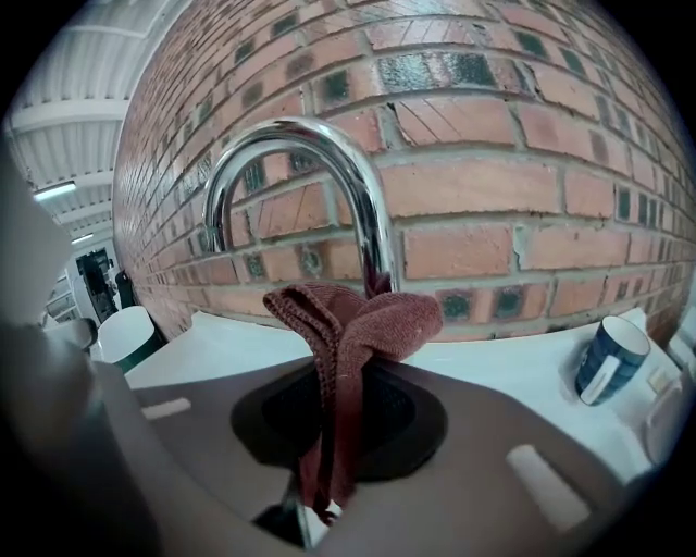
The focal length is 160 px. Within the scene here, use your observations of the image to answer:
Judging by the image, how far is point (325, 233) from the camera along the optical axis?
0.18m

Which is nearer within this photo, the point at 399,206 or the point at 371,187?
the point at 371,187

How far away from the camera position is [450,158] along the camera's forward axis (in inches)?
4.45

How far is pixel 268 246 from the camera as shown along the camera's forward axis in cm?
20.7

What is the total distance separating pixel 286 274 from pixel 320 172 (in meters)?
0.13

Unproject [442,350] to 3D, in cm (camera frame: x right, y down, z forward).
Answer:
(11.4, 9.1, 17.2)

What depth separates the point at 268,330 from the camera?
26.6cm

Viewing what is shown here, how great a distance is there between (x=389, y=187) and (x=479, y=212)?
8.6 centimetres

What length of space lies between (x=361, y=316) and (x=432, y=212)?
0.381ft

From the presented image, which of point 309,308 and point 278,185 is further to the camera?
point 278,185

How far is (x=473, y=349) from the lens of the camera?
0.525ft

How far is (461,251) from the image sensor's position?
0.14 meters

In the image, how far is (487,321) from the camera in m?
0.15

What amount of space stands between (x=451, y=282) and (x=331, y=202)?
0.15 metres

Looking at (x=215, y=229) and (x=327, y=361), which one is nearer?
(x=327, y=361)

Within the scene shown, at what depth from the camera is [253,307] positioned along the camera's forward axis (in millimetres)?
266

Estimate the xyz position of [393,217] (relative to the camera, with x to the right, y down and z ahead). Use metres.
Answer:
(0.043, -0.056, 0.149)

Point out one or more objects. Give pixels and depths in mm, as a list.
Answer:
- cloth (365, 327): 85 mm
- faucet (315, 147): 73 mm
